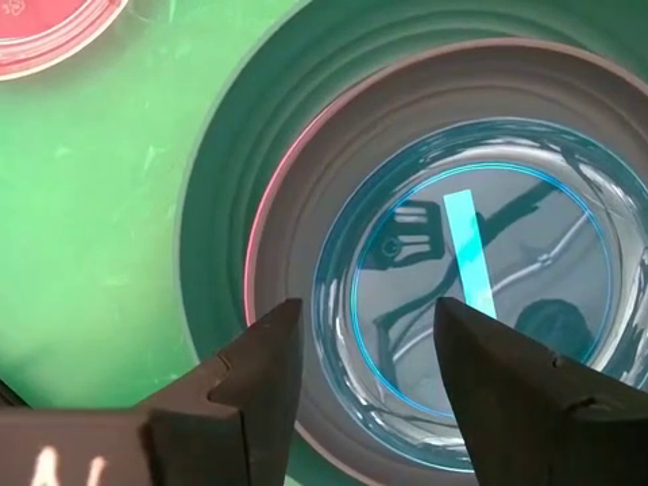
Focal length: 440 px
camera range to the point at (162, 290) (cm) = 20.4
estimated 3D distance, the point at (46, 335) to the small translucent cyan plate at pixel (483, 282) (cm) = 20.0
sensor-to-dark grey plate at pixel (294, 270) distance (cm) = 17.4
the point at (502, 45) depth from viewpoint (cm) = 15.5
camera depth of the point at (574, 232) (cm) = 17.8
